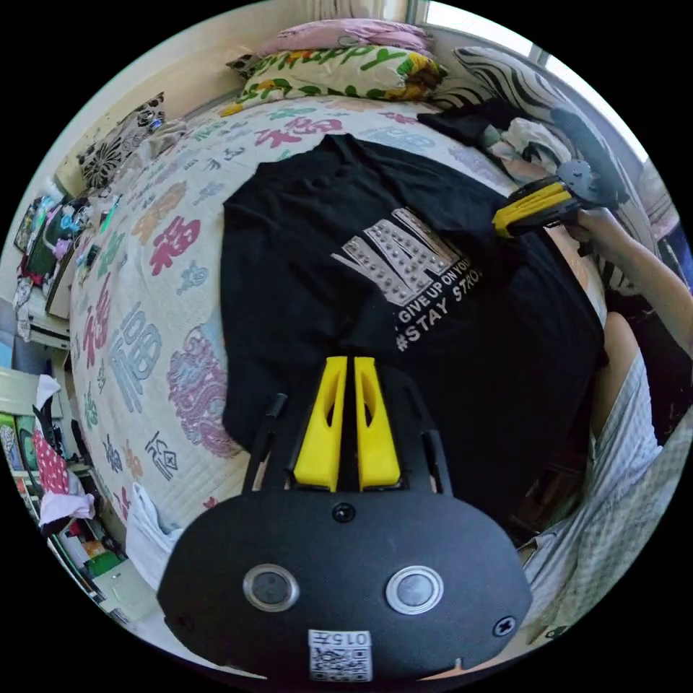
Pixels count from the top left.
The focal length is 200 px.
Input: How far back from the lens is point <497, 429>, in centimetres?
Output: 20.9 centimetres
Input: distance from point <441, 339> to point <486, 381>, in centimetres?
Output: 8.0 centimetres
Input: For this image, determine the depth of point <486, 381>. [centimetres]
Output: 21.7 centimetres
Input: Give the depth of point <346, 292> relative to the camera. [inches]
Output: 8.9 inches
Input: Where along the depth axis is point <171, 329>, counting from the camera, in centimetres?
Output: 22.7 centimetres
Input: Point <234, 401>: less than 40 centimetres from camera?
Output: yes
